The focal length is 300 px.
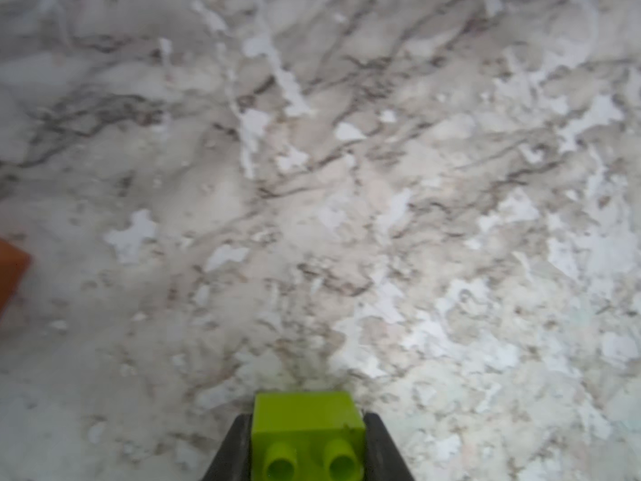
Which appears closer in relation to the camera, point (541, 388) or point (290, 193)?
point (290, 193)

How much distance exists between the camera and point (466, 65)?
0.10 meters

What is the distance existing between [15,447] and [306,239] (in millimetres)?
107

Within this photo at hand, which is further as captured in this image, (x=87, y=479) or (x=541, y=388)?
(x=541, y=388)

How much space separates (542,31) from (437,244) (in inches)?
2.94

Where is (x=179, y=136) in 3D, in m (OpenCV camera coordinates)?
(-0.042, -0.029, 0.088)

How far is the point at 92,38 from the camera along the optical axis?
83 mm

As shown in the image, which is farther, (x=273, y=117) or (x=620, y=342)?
(x=620, y=342)

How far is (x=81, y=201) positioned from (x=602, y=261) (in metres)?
0.18

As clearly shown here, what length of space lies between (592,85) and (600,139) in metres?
0.02

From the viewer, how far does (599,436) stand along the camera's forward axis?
124 millimetres

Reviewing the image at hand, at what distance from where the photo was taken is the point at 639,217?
0.12m

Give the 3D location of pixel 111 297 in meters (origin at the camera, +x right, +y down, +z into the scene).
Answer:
(-0.063, 0.016, 0.087)

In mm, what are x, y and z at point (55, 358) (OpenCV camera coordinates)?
(-80, 33, 84)

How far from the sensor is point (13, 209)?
0.08m

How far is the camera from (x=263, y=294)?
9.5 centimetres

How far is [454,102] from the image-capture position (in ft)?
0.34

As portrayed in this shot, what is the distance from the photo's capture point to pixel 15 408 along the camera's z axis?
0.271ft

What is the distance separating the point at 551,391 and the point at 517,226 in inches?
2.43

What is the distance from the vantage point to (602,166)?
117 mm

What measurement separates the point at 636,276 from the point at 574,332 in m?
0.03
